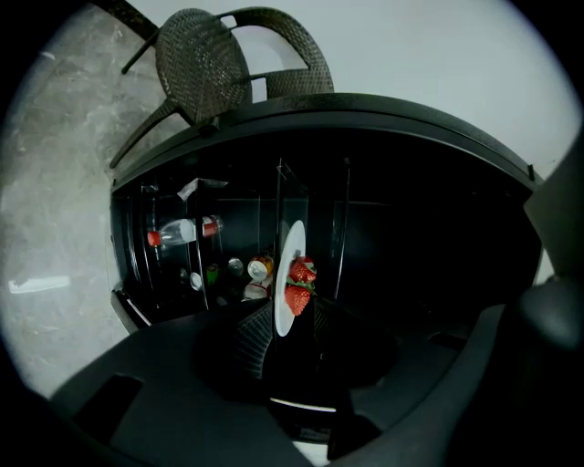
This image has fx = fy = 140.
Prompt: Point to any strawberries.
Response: <298, 285>

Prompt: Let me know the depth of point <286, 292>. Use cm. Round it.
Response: 16

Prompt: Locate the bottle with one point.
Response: <182, 230>

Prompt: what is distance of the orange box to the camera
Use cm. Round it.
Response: Orange box not visible.

